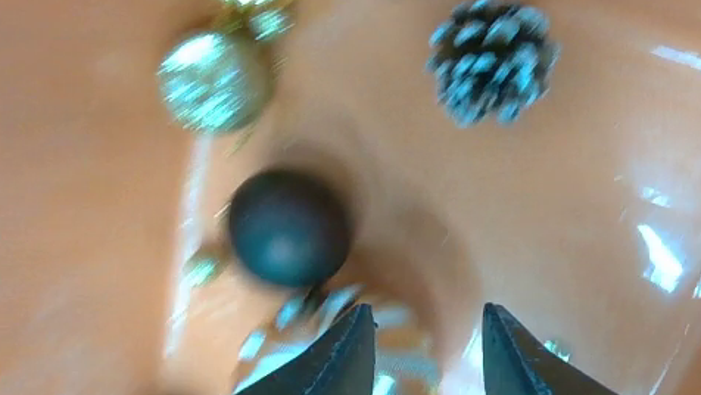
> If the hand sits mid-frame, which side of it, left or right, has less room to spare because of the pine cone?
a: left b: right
b
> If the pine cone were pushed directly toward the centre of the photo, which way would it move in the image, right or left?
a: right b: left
b
